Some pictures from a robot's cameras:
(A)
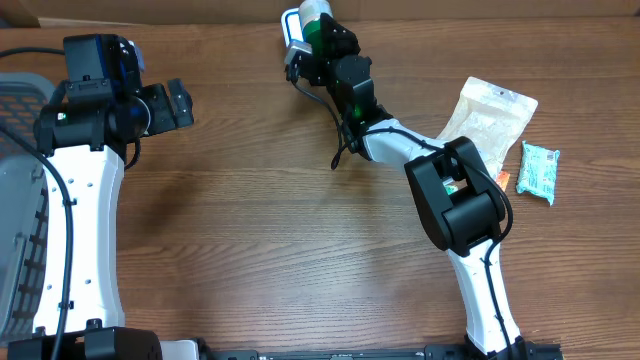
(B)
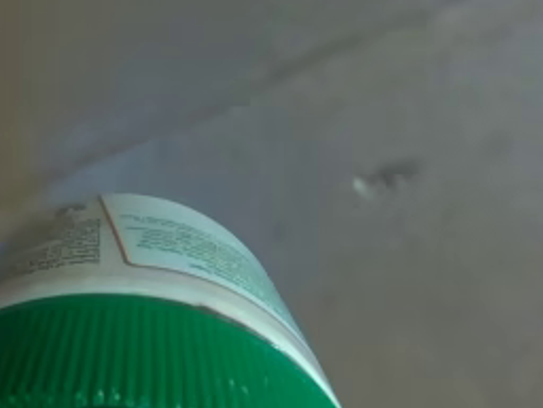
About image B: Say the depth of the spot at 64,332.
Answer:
The spot at 64,332 sits 6.7 cm from the camera.
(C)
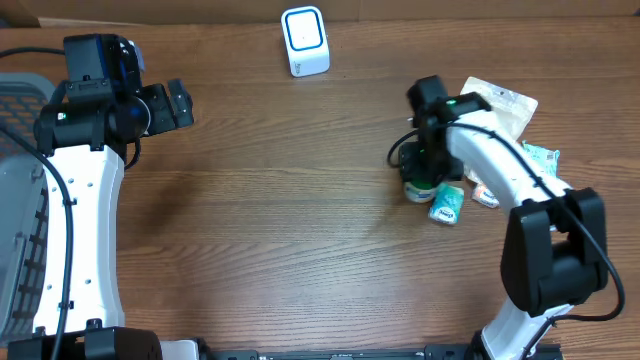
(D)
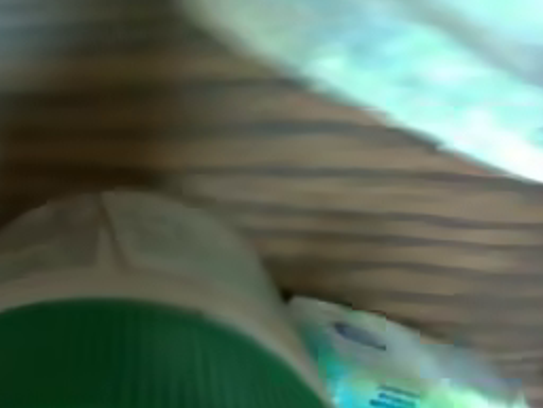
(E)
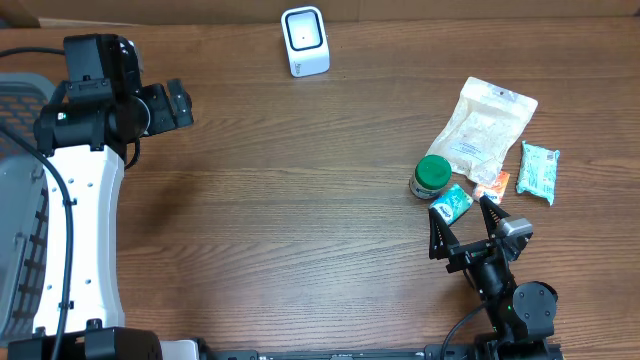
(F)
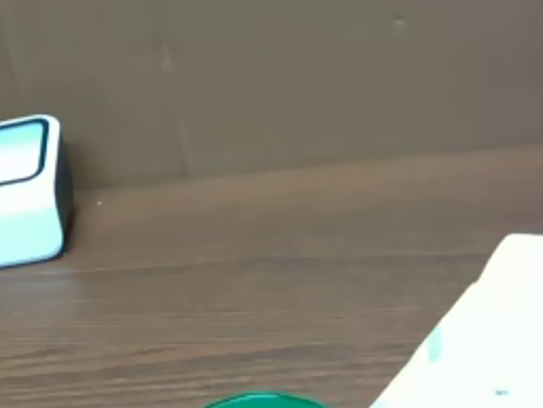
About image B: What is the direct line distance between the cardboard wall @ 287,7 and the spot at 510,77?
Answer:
The distance from the cardboard wall @ 287,7 to the spot at 510,77 is 7.5 cm.
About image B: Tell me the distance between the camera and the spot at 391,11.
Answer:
The spot at 391,11 lies at roughly 24.3 cm from the camera.
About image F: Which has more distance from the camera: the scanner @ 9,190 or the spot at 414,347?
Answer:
Out of the spot at 414,347 and the scanner @ 9,190, the one further from the camera is the scanner @ 9,190.
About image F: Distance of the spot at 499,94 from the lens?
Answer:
The spot at 499,94 lies at roughly 60.7 cm from the camera.
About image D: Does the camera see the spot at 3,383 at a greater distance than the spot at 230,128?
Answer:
no
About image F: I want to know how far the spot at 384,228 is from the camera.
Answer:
The estimated depth of the spot at 384,228 from the camera is 51.9 cm.
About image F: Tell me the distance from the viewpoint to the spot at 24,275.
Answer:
The z-distance from the camera to the spot at 24,275 is 52.4 cm.
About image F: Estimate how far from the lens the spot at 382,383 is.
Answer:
The picture puts the spot at 382,383 at a depth of 37.6 cm.
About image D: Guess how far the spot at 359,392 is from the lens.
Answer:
The camera is separated from the spot at 359,392 by 13.7 cm.
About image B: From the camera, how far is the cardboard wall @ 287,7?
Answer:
The cardboard wall @ 287,7 appears at a camera distance of 24.3 cm.
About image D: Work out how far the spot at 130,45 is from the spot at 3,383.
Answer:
Taking depth into account, the spot at 130,45 and the spot at 3,383 are 7.9 cm apart.
